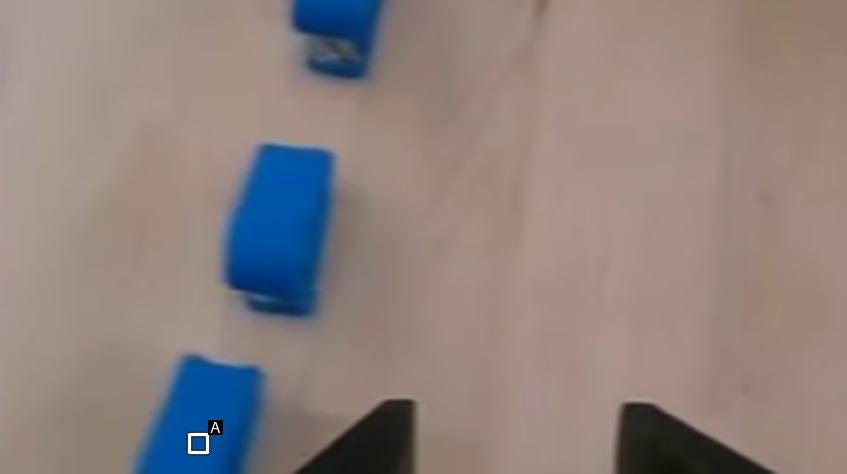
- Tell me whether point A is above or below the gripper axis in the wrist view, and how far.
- Down by 34 mm
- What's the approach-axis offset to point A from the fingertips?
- 58 mm
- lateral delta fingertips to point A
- Left by 62 mm
